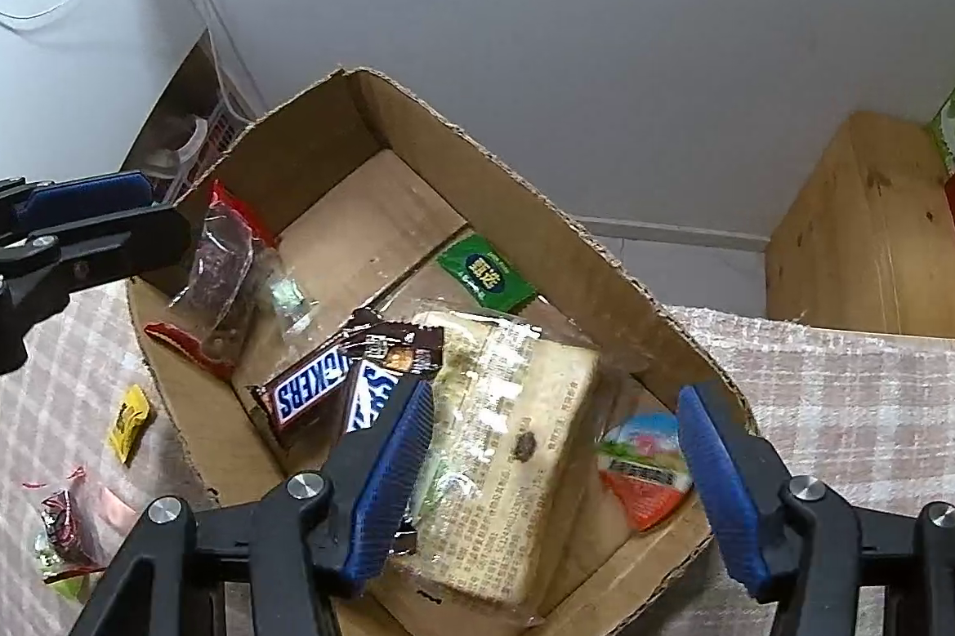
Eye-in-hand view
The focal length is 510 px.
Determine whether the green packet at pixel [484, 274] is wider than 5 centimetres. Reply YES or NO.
NO.
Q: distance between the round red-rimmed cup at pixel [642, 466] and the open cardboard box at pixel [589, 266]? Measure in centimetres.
About 8.0 centimetres.
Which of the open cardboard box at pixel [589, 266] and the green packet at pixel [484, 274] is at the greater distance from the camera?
It's the green packet.
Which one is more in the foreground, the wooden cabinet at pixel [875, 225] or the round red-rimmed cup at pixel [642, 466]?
The round red-rimmed cup, I think.
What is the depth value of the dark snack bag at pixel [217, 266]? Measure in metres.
Roughly 0.203 metres from the viewpoint.
